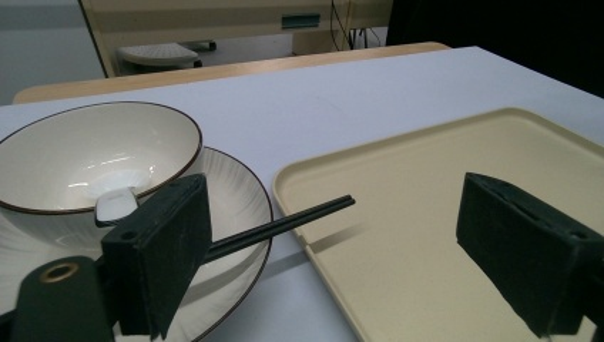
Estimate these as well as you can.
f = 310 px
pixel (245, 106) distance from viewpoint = 38cm
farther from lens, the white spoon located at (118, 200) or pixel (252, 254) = pixel (252, 254)
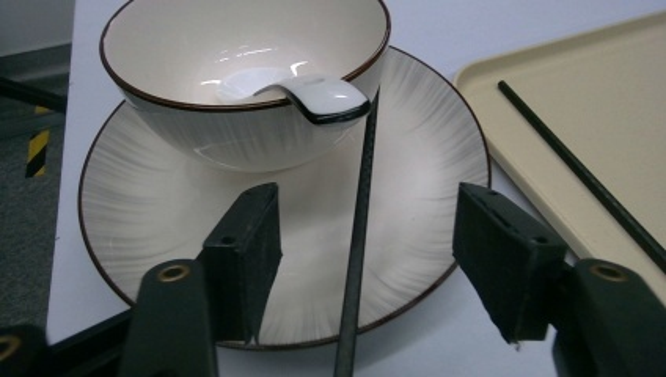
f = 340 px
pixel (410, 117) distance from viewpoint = 19cm
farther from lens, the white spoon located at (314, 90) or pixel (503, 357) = pixel (503, 357)
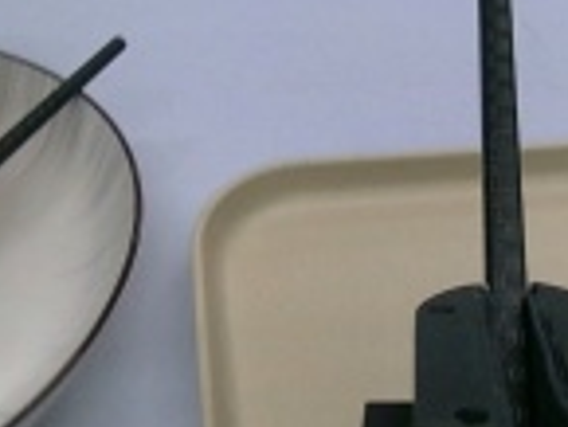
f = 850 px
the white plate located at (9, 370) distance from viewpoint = 22cm
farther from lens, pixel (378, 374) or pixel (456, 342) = pixel (378, 374)
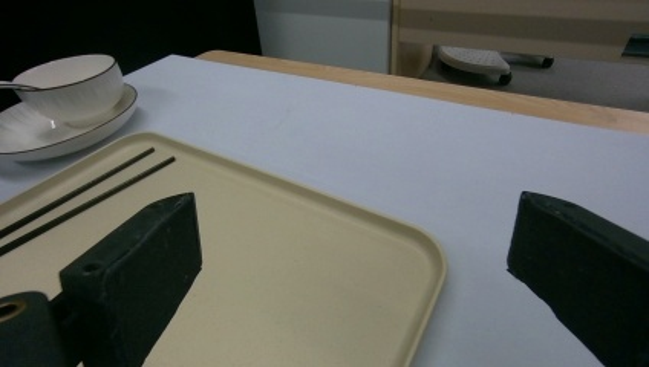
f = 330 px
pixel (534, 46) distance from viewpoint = 114cm
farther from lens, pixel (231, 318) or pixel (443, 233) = pixel (443, 233)
